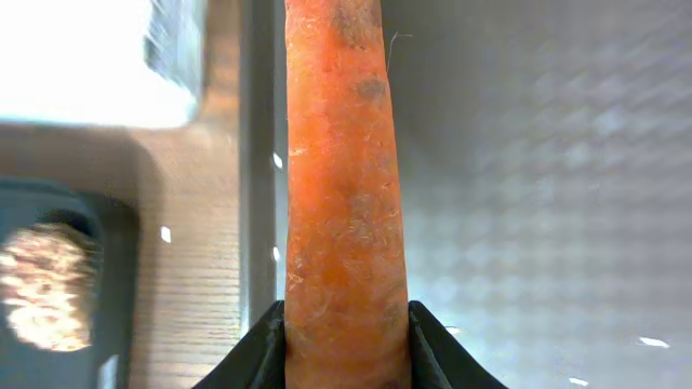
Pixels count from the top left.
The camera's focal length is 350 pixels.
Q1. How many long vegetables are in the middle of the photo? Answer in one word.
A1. One

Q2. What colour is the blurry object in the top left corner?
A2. White

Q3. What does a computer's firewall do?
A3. Blocks unwanted network traffic

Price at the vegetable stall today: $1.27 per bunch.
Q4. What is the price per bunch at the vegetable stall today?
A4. The price is $1.27 per bunch.

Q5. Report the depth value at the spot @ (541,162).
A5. Approx. 18.8 cm.

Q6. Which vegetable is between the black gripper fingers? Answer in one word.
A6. Carrot

